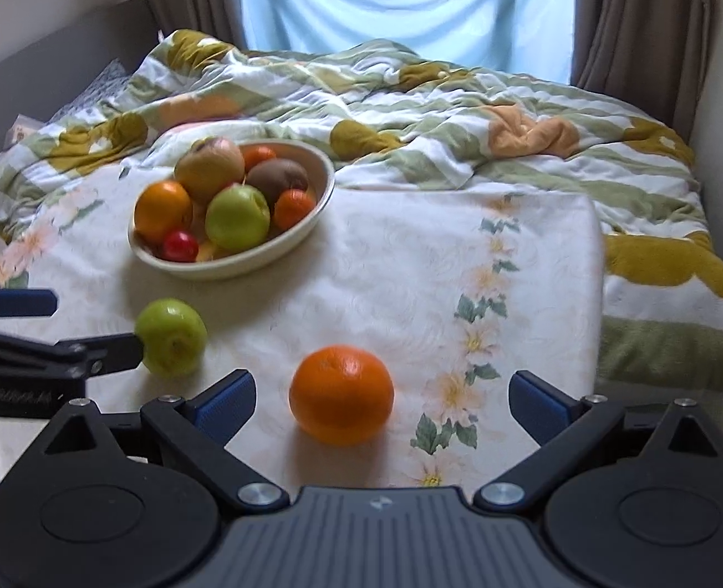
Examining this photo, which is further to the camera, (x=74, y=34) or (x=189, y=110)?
(x=74, y=34)

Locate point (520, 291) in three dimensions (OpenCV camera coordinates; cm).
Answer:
(11.5, -0.1, 28.5)

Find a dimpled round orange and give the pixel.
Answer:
(341, 394)

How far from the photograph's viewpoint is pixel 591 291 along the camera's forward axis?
264 mm

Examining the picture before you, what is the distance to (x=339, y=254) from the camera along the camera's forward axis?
0.332 meters

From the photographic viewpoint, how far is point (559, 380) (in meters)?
0.227

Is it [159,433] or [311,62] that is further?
[311,62]

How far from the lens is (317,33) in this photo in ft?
4.622

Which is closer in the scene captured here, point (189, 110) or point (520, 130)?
point (520, 130)

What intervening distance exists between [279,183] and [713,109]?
3.762ft

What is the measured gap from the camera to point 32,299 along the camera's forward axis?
20.3 centimetres

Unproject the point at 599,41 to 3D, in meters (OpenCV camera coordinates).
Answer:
(0.718, -0.761, 0.927)

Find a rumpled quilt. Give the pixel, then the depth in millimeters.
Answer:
[429,102], 944 millimeters

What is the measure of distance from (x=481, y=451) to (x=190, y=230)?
306 mm

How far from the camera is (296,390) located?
8.53 inches

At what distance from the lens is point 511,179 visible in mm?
713

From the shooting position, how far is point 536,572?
40mm

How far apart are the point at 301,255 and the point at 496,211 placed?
0.583ft

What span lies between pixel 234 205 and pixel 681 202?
74.7 centimetres
